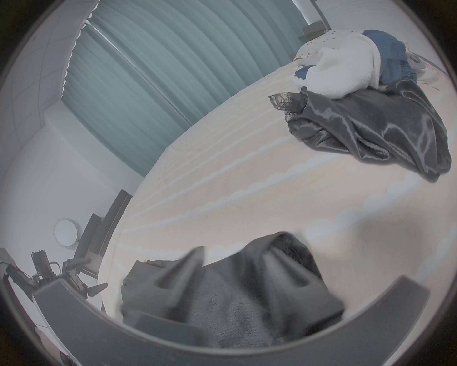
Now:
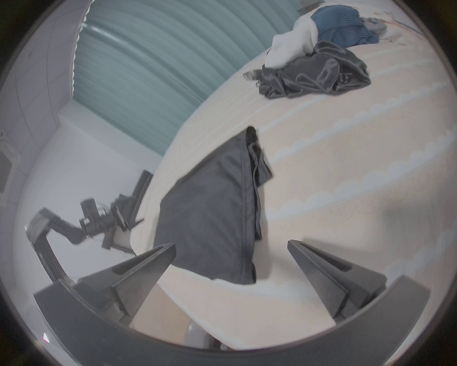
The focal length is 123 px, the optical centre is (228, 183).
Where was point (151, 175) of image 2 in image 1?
[130, 196]
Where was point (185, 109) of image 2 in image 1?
[172, 131]
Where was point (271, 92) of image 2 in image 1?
[323, 139]
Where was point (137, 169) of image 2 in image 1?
[115, 188]
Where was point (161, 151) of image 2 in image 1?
[142, 172]
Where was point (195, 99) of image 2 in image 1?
[184, 121]
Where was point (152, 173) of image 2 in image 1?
[130, 194]
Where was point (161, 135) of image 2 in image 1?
[144, 155]
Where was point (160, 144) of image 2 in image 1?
[142, 164]
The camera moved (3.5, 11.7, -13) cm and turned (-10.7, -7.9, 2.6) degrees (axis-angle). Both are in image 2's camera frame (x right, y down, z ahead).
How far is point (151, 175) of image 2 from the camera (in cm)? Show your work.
Same point in image 1: (130, 196)
Lens distortion: too large to triangulate
Depth ≈ 230.4 cm
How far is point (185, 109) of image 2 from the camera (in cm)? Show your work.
Same point in image 1: (172, 131)
Lens distortion: too large to triangulate
Depth ≈ 158.9 cm
